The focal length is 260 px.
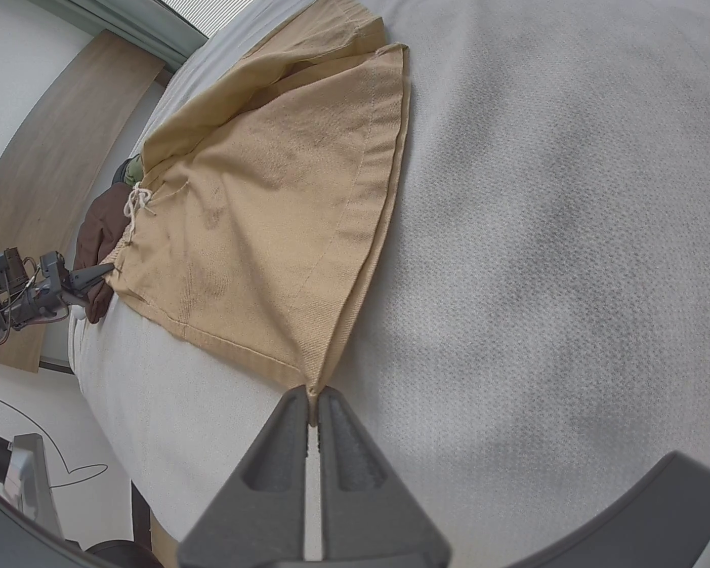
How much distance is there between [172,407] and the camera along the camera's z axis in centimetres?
18.5

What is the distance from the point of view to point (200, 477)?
150 millimetres

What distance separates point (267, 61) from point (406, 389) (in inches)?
9.48

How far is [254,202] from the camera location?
16.6 cm

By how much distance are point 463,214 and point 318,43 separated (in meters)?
0.174

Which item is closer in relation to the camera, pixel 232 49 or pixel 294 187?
pixel 294 187

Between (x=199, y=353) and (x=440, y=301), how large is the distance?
0.583ft

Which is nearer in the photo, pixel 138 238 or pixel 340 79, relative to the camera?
pixel 340 79

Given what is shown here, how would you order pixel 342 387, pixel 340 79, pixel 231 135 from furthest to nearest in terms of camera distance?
pixel 231 135 → pixel 340 79 → pixel 342 387

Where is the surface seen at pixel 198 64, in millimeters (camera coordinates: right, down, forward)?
(-482, -699, 566)

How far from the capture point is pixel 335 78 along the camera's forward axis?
0.470 ft

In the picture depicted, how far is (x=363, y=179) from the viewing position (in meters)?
0.129

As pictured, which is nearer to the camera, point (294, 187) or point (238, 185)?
point (294, 187)

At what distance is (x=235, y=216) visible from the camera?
16.8 centimetres

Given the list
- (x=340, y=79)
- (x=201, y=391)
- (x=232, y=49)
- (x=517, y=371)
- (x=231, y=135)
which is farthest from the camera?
(x=232, y=49)

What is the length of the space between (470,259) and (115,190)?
710 mm

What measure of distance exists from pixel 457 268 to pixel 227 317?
141 mm

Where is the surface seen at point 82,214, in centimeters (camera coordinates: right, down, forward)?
(-98.5, -22.8, 62.1)

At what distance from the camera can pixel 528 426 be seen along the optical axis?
0.082 meters

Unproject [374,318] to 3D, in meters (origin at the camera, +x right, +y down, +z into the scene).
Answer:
(0.009, 0.015, 0.120)

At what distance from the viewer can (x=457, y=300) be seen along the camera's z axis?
0.344 ft

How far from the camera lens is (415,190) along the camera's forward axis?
12.4cm

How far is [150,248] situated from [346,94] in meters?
0.278
